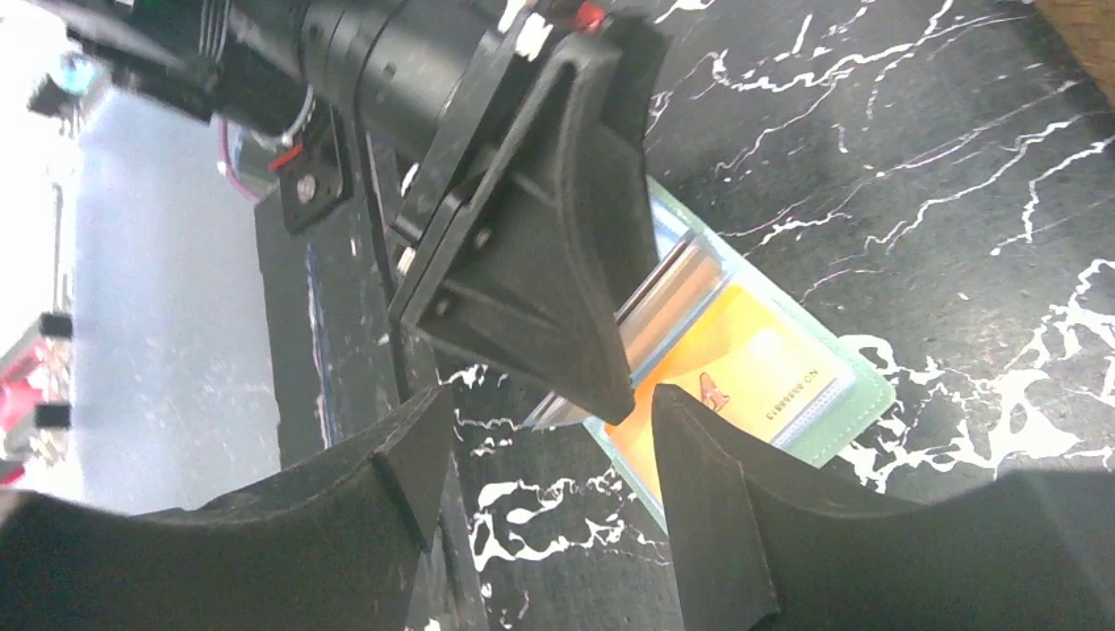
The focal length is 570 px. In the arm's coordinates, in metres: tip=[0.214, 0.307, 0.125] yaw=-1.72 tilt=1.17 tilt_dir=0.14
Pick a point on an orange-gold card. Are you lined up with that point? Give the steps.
Orange-gold card: at (756, 368)
Spot straight below the gripper: (616, 399)
Offset right in the picture: about 0.032 m
Offset up in the picture: about 0.013 m
Picture right, in the arm's axes = (cos(yaw), sin(yaw)) = (cos(-1.72), sin(-1.72)) = (-0.149, -0.989)
Picture up, in the arm's axes = (-sin(yaw), cos(yaw)) = (0.989, -0.149)
Move = offset right * picture right + offset up * picture up = 0.032 * (-0.149, -0.989) + 0.013 * (0.989, -0.149) = (0.008, -0.034) m
Goal = tip + move = (0.214, 0.307) + (0.008, -0.034) = (0.222, 0.273) m
Length of the move = sqrt(0.008^2 + (-0.034)^2) = 0.035 m
Lined up (within 0.02 m)? 0.035 >= 0.02, so no
